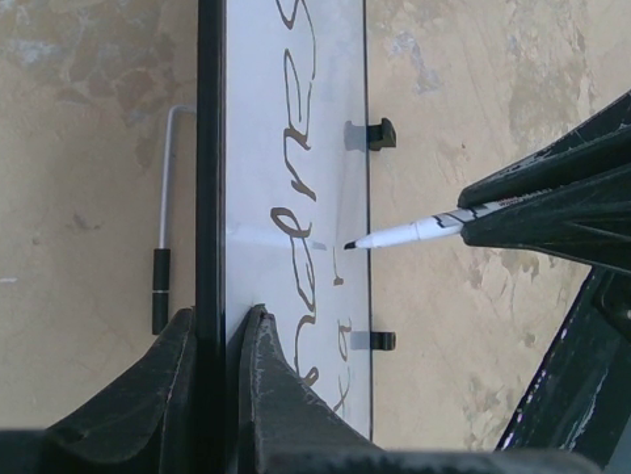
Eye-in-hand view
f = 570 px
Query: the surface at 269,185 further than 4 inches from cam
Result: yes
Query: Tell me how far into the scene the surface at 354,225 sits, measured from the camera.
Result: around 13.5 inches
Query: Give me the range from the camera to the surface at 349,344.
Result: around 11.9 inches
Query: From where this photo was taken, how far away is the surface at 224,128?
Result: around 5.0 inches
